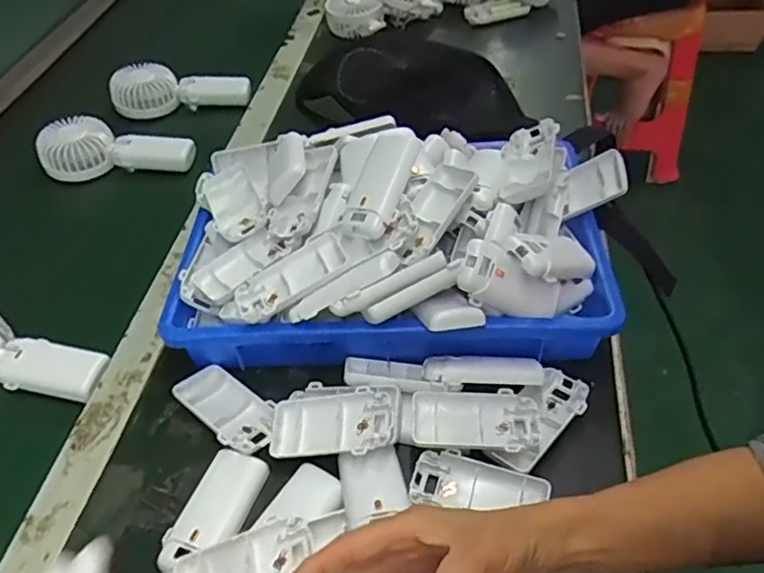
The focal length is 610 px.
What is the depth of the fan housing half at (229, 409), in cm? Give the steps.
Edges: (179, 382), (268, 443)
Real size ≈ 8.7 cm
Apparent size = √((268 − 179)² + (443 − 382)²) = 108 px
Depth = focal length × real size / apparent size = 610 × 8.7 / 108 = 49.1 cm
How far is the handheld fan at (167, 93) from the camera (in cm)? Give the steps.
Edges: (109, 95), (249, 80)
Real size ≈ 19.2 cm
Apparent size = √((249 − 109)² + (95 − 80)²) = 141 px
Depth = focal length × real size / apparent size = 610 × 19.2 / 141 = 83.1 cm
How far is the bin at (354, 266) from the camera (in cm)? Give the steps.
Edges: (158, 325), (626, 313)
Real size ≈ 40.9 cm
Apparent size = √((626 − 158)² + (325 − 313)²) = 468 px
Depth = focal length × real size / apparent size = 610 × 40.9 / 468 = 53.3 cm
